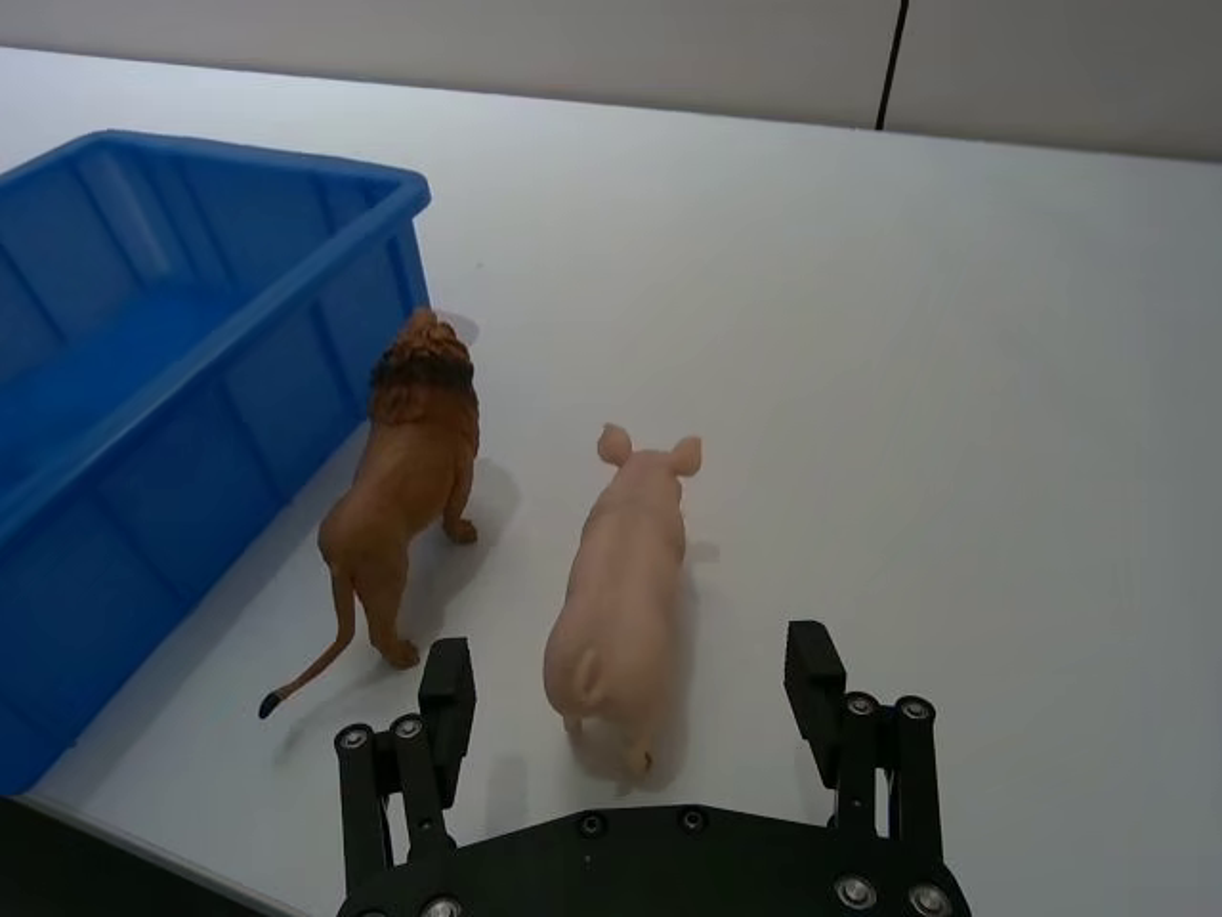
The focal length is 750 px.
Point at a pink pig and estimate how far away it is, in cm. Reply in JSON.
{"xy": [608, 658], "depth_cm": 17.4}
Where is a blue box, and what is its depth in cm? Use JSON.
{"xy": [205, 295], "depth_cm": 36.5}
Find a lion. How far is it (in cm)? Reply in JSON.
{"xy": [417, 463], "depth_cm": 21.2}
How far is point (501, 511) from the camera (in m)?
0.267
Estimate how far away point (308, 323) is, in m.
0.252
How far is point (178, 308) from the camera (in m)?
0.358
